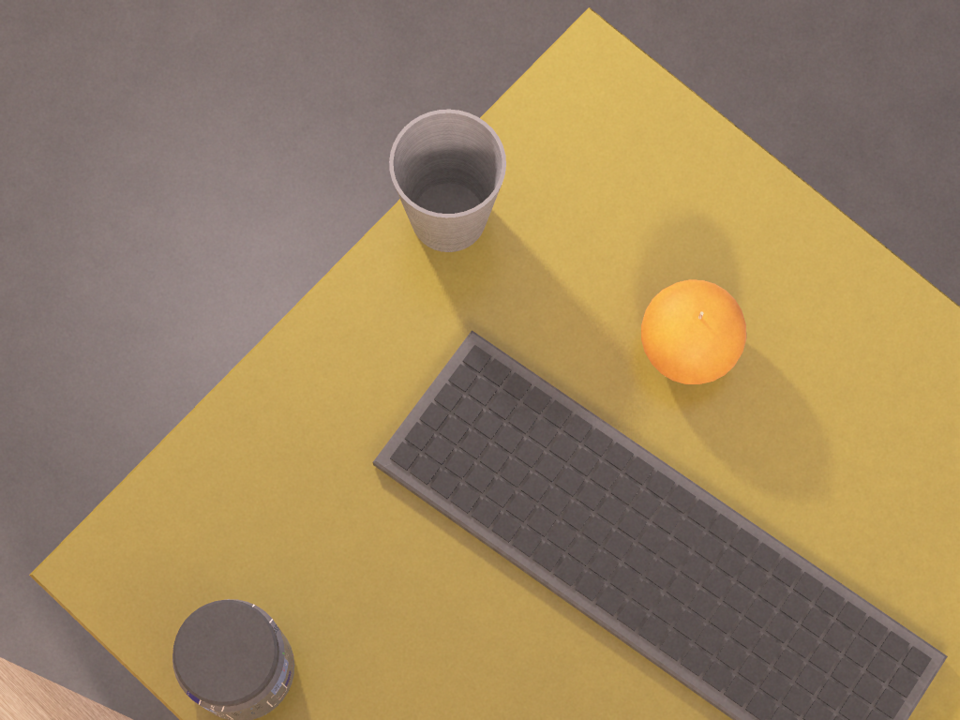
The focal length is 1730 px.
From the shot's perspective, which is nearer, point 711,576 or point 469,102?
point 711,576

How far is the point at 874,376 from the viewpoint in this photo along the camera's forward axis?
4.458ft

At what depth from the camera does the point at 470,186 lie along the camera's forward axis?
1.39 metres

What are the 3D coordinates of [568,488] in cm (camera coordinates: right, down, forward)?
(6.7, 9.8, 131.3)

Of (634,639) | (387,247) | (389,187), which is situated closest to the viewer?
(634,639)

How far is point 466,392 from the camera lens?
1.34m

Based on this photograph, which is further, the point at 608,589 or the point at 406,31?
the point at 406,31

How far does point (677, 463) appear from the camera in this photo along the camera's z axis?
1337mm

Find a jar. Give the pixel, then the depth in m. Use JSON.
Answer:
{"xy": [233, 660], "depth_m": 1.188}

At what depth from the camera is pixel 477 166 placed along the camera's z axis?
135.3cm

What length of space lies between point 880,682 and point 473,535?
32.0 centimetres

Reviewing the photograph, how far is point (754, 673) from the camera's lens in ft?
4.18

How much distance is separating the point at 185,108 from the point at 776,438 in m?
1.18

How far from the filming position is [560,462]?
4.327 feet

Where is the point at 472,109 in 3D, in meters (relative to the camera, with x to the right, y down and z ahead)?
(-0.010, -0.329, 2.274)

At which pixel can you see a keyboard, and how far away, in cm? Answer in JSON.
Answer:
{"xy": [649, 550], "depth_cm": 130.4}

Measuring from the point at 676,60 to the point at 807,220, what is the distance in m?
0.95

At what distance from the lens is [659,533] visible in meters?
1.30

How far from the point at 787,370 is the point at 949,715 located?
0.29 meters
